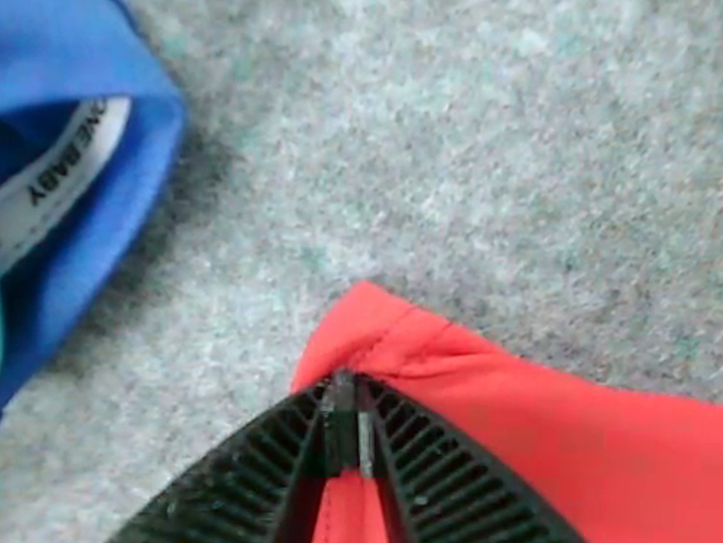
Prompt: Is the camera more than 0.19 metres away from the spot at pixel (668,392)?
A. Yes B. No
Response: B. No

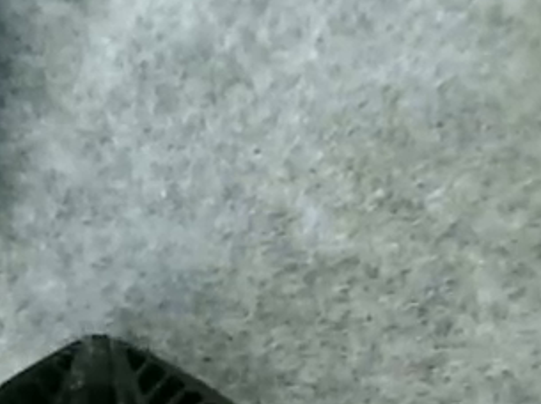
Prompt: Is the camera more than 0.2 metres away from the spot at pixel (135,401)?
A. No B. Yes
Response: A. No

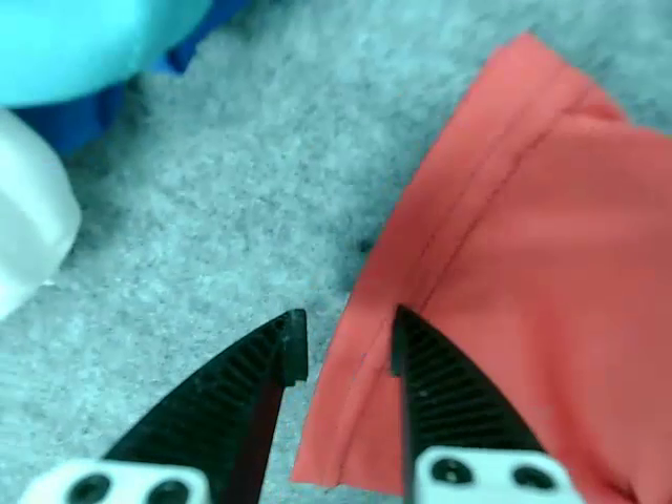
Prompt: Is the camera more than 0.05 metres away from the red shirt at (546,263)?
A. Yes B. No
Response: A. Yes

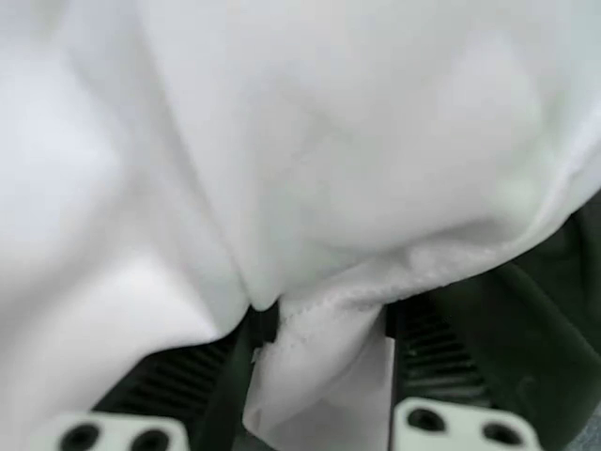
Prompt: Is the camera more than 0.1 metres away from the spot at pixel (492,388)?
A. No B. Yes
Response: A. No

